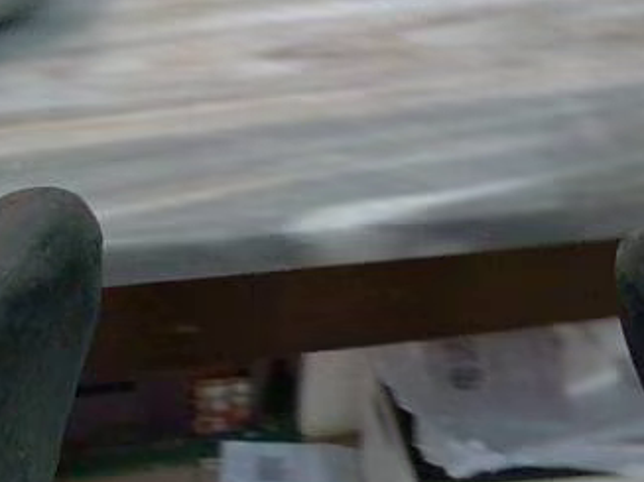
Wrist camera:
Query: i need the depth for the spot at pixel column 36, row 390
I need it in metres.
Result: Around 0.079 metres.
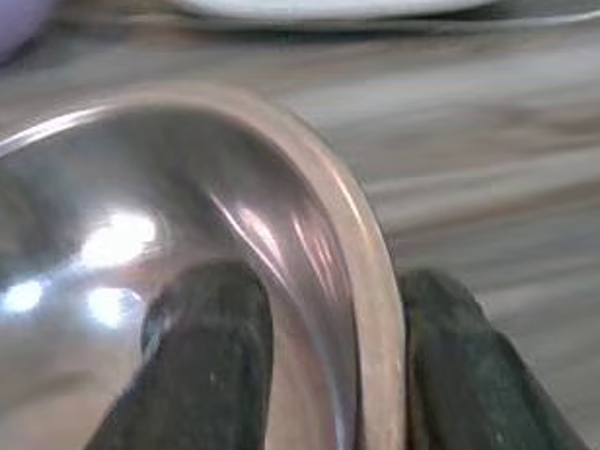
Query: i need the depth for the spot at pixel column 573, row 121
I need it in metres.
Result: Around 0.351 metres.
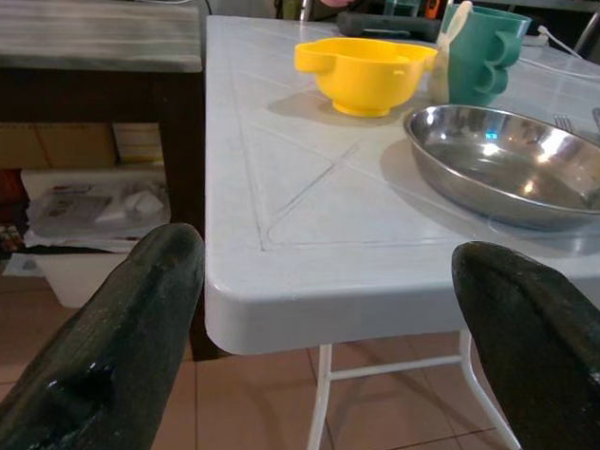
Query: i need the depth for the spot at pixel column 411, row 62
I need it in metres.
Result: Around 0.325 metres.
